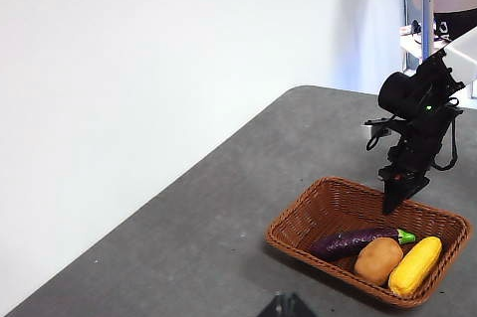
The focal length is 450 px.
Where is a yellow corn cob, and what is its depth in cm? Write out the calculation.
Location: (415, 266)
Edges: (404, 256), (427, 275)
Size in the image = √((427 − 404)² + (275 − 256)²) = 30 px
Real size ≈ 4.2 cm
Distance = focal length × real size / size in the image = 450 × 4.2 / 30 = 63.0 cm
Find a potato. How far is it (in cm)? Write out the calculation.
Location: (378, 261)
Edges: (362, 248), (392, 269)
Size in the image = √((392 − 362)² + (269 − 248)²) = 37 px
Real size ≈ 5.6 cm
Distance = focal length × real size / size in the image = 450 × 5.6 / 37 = 68.1 cm
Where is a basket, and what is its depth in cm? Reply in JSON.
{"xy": [294, 247], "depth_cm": 74.6}
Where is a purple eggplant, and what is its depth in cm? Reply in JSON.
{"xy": [351, 242], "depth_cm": 72.5}
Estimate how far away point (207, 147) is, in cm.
107.7
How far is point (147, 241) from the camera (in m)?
0.894
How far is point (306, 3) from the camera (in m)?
1.178
